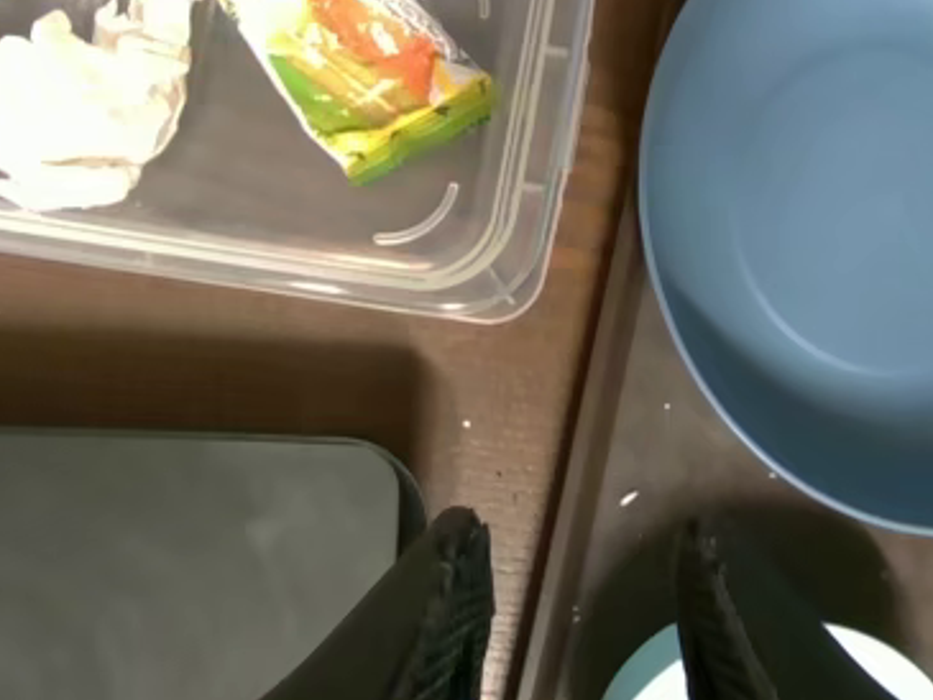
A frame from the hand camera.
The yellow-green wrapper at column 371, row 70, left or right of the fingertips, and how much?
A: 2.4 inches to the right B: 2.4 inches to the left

B

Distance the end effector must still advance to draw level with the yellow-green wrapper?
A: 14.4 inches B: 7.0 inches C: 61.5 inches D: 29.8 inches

B

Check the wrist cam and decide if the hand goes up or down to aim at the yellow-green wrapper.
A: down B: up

B

